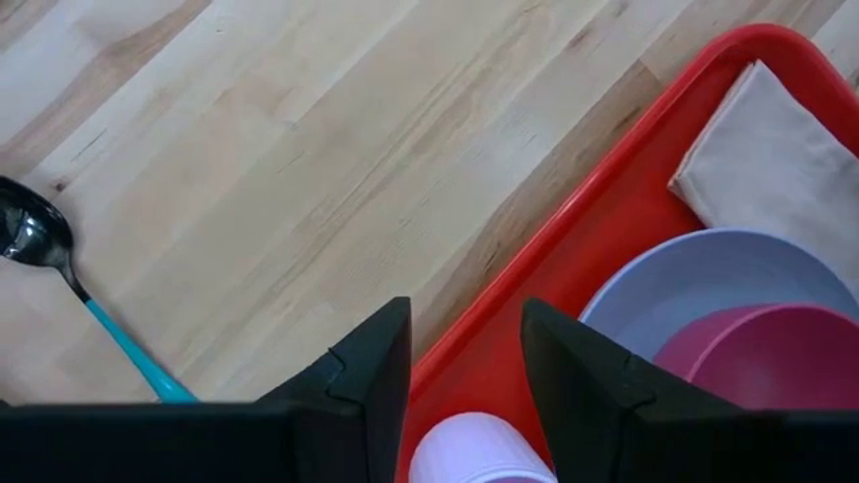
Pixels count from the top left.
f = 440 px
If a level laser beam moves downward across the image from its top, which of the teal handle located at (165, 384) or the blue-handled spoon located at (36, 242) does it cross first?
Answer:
the blue-handled spoon
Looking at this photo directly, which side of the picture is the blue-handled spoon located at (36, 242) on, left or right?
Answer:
left
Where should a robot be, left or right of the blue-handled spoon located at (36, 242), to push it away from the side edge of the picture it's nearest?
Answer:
left
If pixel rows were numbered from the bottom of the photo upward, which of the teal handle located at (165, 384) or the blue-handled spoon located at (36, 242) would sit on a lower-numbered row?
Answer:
the teal handle
